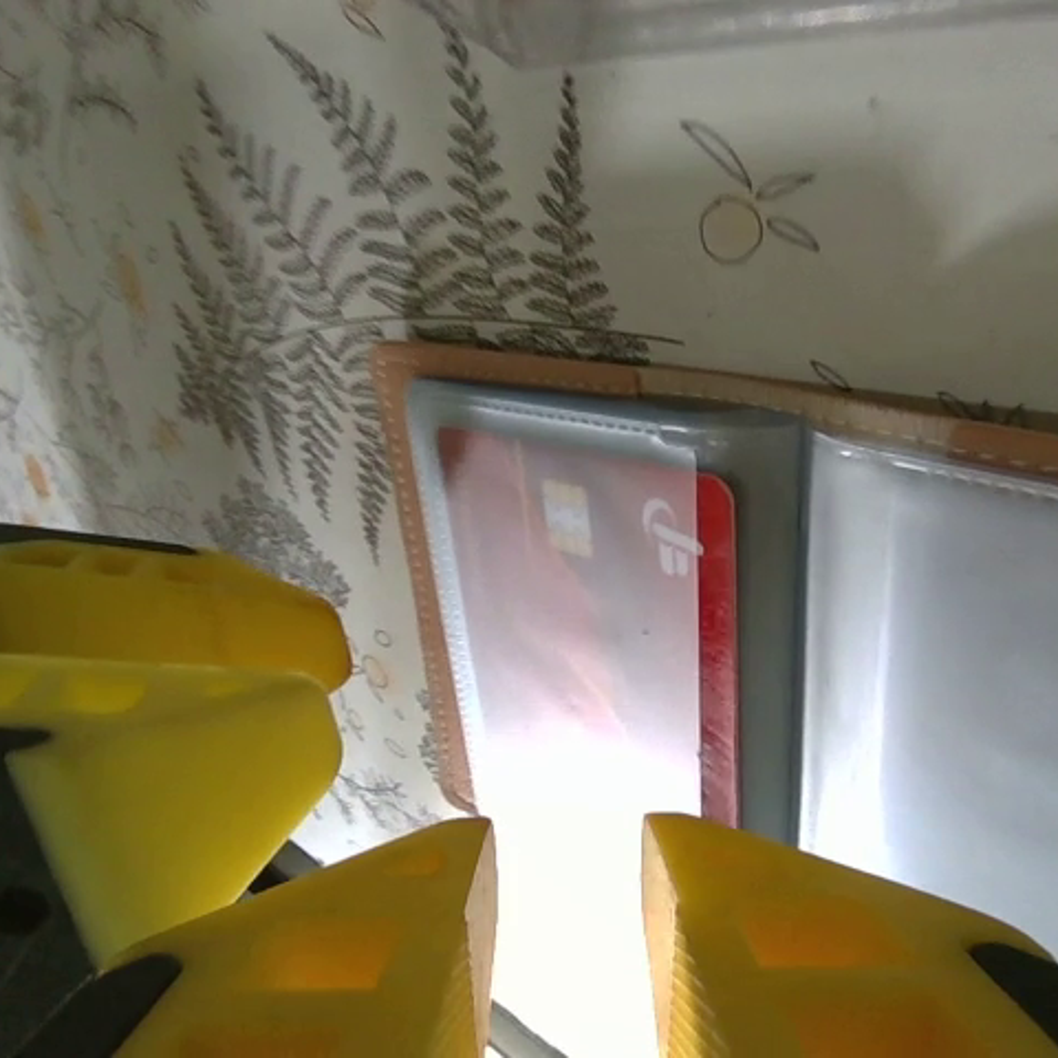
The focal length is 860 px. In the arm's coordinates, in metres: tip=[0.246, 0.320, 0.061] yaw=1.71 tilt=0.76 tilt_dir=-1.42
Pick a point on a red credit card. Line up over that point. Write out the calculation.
Red credit card: pixel (600, 622)
Going straight down, the gripper lands at: (738, 714)
Offset right in the image: about -0.023 m
Offset up in the image: about 0.006 m
Image right, in the arm's axes = (cos(yaw), sin(yaw)) = (cos(1.71), sin(1.71)) = (-0.139, 0.990)
Image up, in the arm's axes = (-sin(yaw), cos(yaw)) = (-0.990, -0.139)
Move = offset right * image right + offset up * image up = -0.023 * (-0.139, 0.990) + 0.006 * (-0.990, -0.139) = (-0.003, -0.024) m
New position = tip + move = (0.246, 0.320) + (-0.003, -0.024) = (0.243, 0.296) m
Distance to move = sqrt((-0.003)^2 + (-0.024)^2) = 0.024 m
Lined up already (within 0.02 m)? 0.024 >= 0.02, so no
